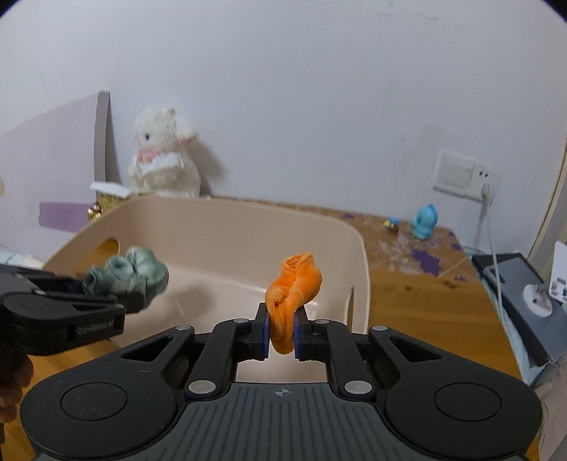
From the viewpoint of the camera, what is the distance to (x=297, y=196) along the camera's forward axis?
0.579 metres

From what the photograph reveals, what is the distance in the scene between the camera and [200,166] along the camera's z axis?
1.882 ft

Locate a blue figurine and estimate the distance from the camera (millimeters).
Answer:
(425, 222), 468 millimeters

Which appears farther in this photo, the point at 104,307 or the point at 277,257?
the point at 277,257

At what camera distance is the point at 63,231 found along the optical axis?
615mm

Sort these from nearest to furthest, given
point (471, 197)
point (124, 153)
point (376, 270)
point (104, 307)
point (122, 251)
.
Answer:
point (104, 307) < point (122, 251) < point (376, 270) < point (471, 197) < point (124, 153)

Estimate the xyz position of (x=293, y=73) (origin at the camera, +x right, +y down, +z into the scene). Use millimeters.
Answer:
(21, -338, 432)

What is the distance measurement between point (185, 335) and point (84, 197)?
2.309ft

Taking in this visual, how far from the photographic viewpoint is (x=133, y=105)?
19.74 inches

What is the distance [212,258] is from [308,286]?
0.231m

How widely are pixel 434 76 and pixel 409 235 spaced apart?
13.29 inches

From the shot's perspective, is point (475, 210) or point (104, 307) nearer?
point (104, 307)

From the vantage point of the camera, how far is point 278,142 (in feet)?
1.699

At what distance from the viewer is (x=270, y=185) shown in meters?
0.575

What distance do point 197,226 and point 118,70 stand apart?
52.5 cm

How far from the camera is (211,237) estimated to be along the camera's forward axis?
1.081ft

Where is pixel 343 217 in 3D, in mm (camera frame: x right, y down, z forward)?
(126, -64, 541)

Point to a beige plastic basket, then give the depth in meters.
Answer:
(248, 227), 0.309 meters

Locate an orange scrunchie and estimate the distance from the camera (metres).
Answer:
(292,294), 0.135 metres

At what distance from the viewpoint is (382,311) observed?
329mm
